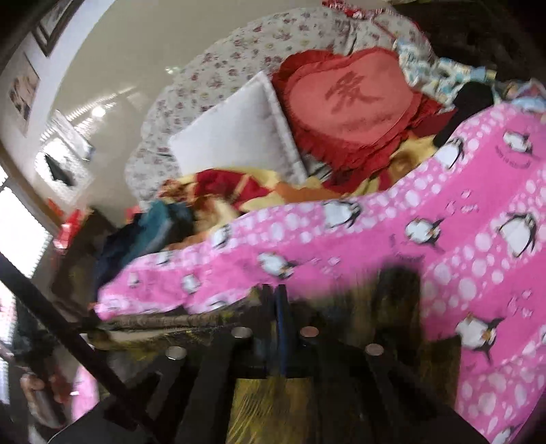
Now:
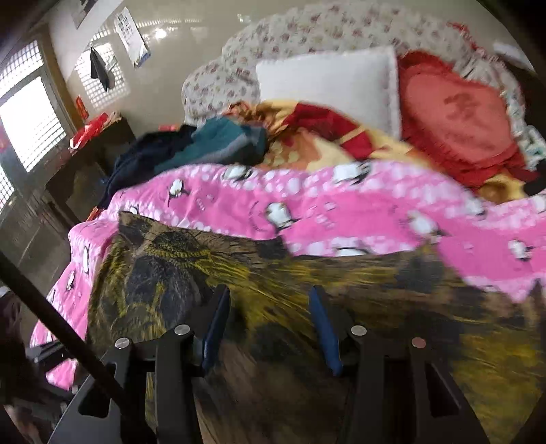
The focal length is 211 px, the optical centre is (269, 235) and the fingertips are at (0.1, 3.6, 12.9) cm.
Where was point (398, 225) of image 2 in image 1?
[253, 272]
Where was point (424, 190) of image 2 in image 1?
[271, 230]
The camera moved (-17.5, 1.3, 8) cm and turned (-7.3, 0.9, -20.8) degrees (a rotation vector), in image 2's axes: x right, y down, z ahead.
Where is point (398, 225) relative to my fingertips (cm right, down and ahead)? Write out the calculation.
In image 1: (253, 272)
Lens distortion: too large to triangulate
Depth ≈ 19.0 cm
Right of the camera ≈ 13.5 cm
Down from the camera ≈ -1.0 cm
Offset = (right, down, depth) − fingertips = (13.5, -1.0, 19.0) − (0.1, 3.6, 12.9) = (13.4, -4.6, 6.1) cm
Between the fingers? no
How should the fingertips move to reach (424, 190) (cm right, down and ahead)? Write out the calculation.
In image 1: (271, 230)
Lens distortion: too large to triangulate
Depth ≈ 19.5 cm
Right of the camera ≈ 18.4 cm
Down from the camera ≈ -5.3 cm
Offset = (right, down, depth) − fingertips = (18.4, -5.3, 19.5) − (0.1, 3.6, 12.9) = (18.3, -8.9, 6.6) cm
Between the fingers? no
